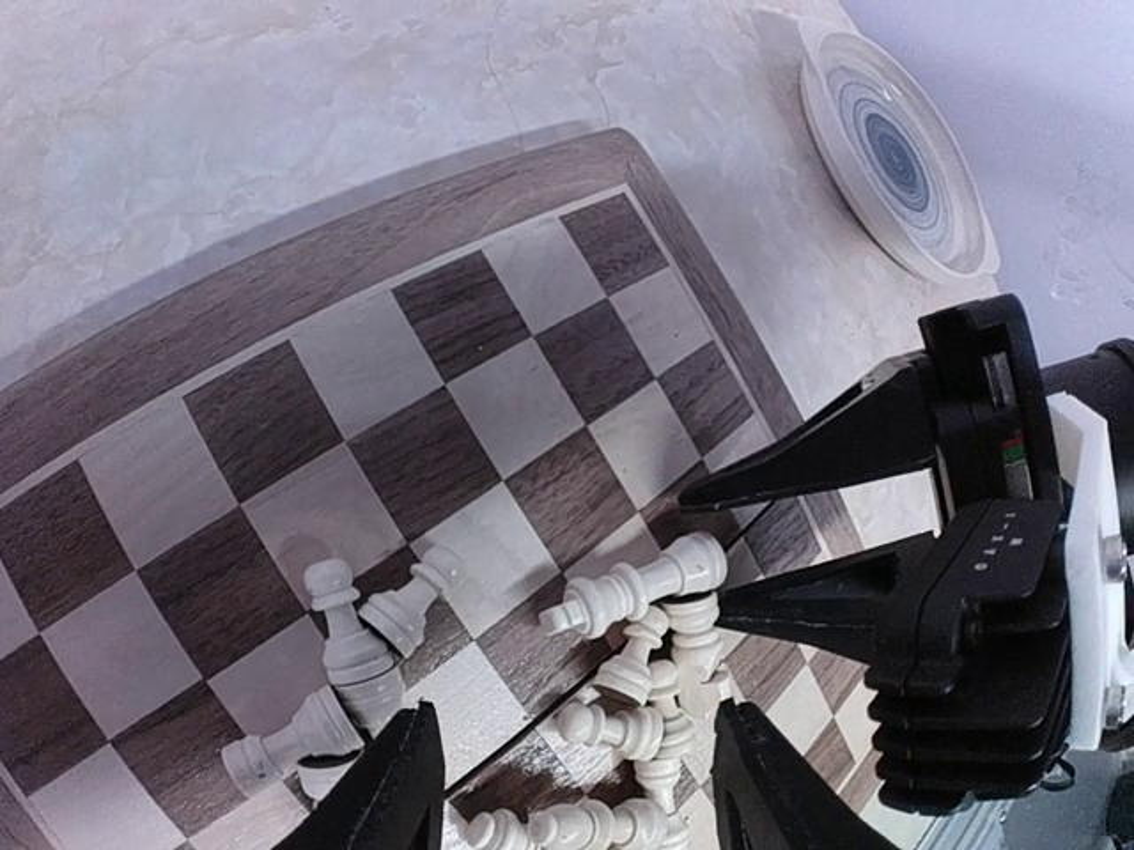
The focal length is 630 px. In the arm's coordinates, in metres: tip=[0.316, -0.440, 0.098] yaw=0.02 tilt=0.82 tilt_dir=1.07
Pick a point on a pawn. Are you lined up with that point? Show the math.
Pawn: at (396, 611)
Spot straight below the gripper: (458, 680)
Error right in the picture ≈ -0.019 m
Error up in the picture ≈ 0.018 m
Picture right, in the arm's axes = (cos(yaw), sin(yaw)) = (cos(0.02), sin(0.02)) = (1.000, 0.020)
Picture up, in the arm's axes = (-sin(yaw), cos(yaw)) = (-0.020, 1.000)
Move = error right × picture right + error up × picture up = -0.019 × (1.000, 0.020) + 0.018 × (-0.020, 1.000) = (-0.019, 0.018) m
Goal = tip + move = (0.316, -0.440) + (-0.019, 0.018) = (0.297, -0.422) m
Length of the move = √((-0.019)² + 0.018²) = 0.026 m
Lined up (within 0.02 m)? 0.026 ≥ 0.02, so no
